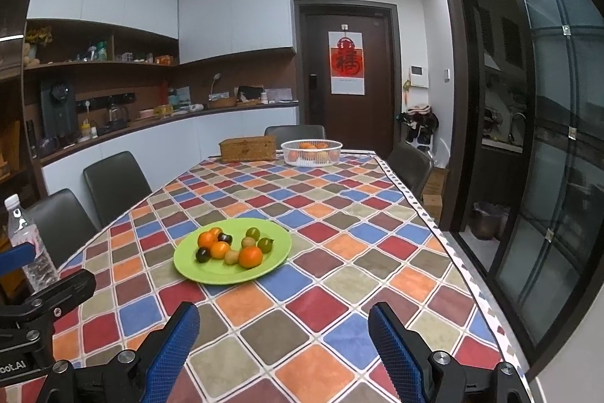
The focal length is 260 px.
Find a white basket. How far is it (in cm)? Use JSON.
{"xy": [311, 152], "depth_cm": 92.3}
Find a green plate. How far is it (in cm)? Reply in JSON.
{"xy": [276, 258], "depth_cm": 42.5}
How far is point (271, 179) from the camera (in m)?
0.866
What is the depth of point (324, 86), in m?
2.191
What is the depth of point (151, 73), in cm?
179.9
